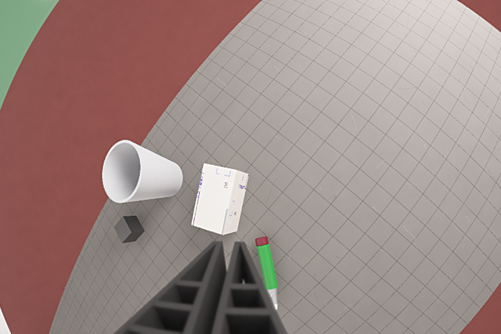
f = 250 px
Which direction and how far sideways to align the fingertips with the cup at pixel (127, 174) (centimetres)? 18 centimetres to the left
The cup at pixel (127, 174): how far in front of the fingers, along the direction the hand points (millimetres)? 217 millimetres
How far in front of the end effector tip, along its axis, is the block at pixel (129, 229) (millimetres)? 209 millimetres
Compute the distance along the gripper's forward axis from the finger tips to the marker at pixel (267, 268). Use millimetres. 158 millimetres
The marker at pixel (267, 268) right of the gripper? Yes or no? yes
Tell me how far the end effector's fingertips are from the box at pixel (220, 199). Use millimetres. 200 millimetres
